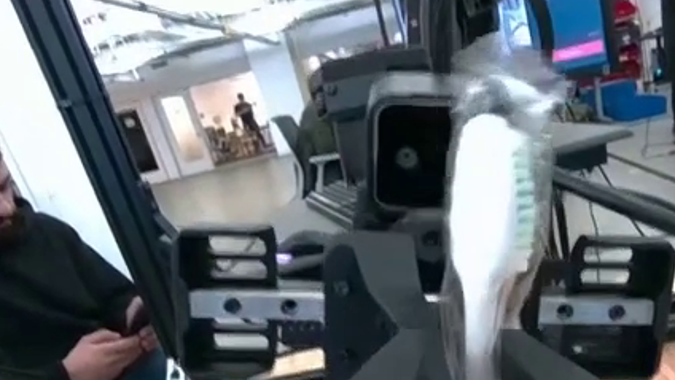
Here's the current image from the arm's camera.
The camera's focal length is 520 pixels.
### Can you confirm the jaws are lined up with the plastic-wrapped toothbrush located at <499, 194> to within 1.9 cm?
no

